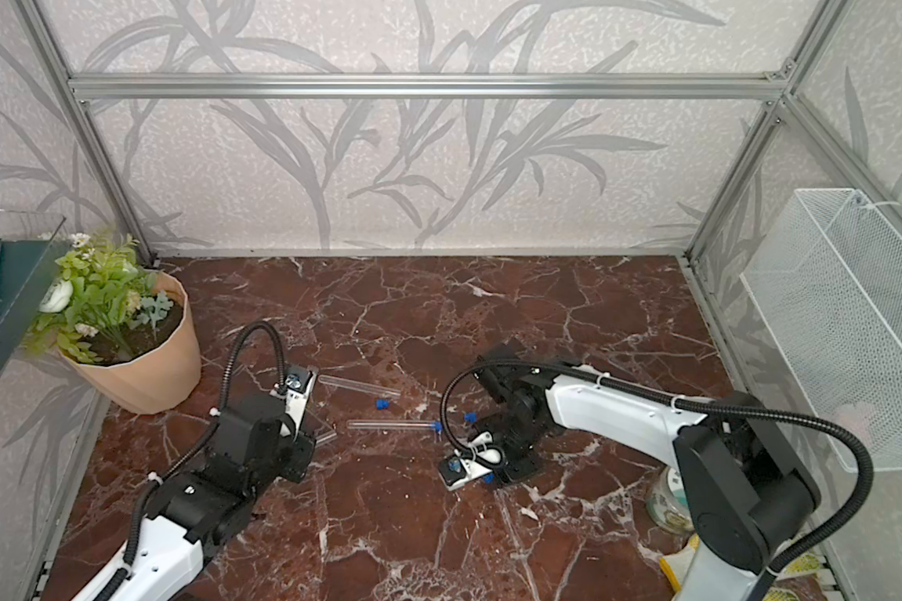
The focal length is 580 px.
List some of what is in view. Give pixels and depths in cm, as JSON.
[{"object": "clear test tube", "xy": [367, 425], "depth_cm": 97.2}, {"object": "terracotta pot with green plant", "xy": [128, 332], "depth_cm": 95.3}]
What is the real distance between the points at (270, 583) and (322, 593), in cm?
7.6
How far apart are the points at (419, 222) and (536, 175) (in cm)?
25.5
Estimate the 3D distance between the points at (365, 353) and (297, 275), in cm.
24.9
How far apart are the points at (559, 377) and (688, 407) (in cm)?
15.6
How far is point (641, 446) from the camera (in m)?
0.568
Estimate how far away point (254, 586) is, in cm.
81.6
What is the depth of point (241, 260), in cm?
122.1
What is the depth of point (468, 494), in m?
0.899
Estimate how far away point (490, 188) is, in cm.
115.4
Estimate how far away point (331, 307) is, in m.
1.142
